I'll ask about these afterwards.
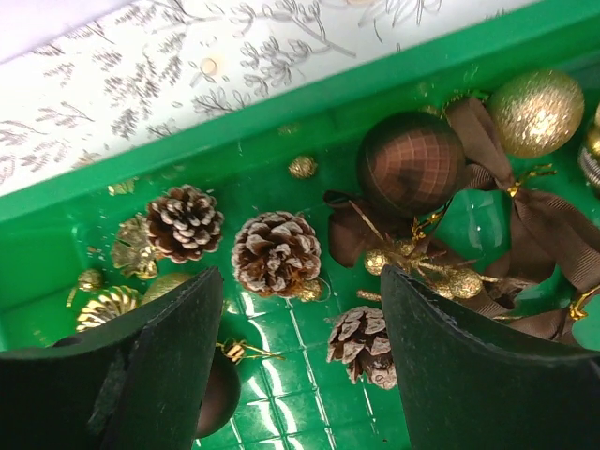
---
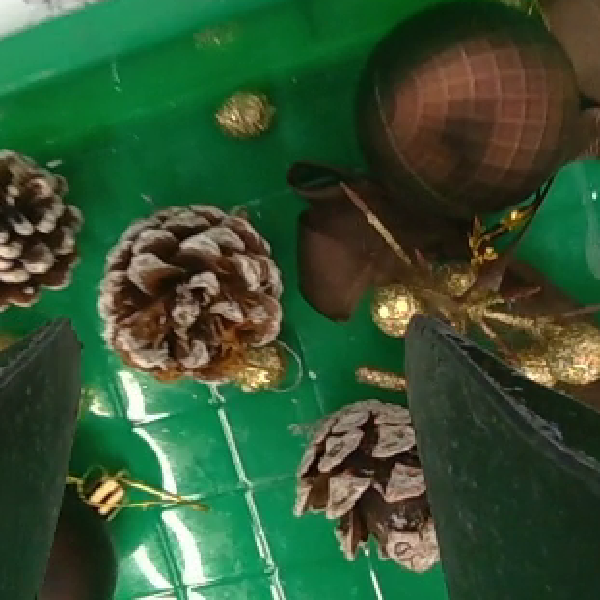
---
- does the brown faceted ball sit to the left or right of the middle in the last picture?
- right
